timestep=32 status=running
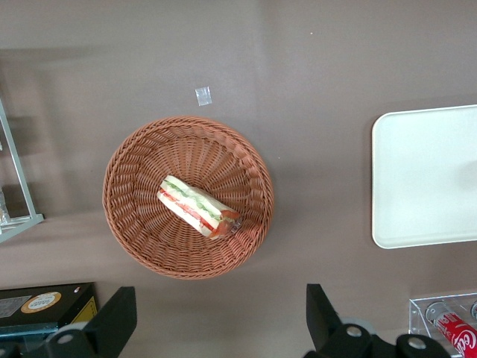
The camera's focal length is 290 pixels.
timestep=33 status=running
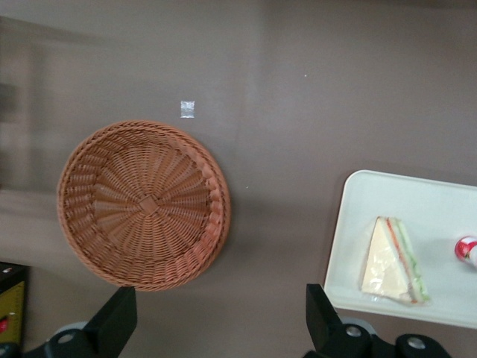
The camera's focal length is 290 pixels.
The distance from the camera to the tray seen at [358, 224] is 53.5 cm.
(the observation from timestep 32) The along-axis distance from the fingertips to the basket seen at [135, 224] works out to 37.0 cm.
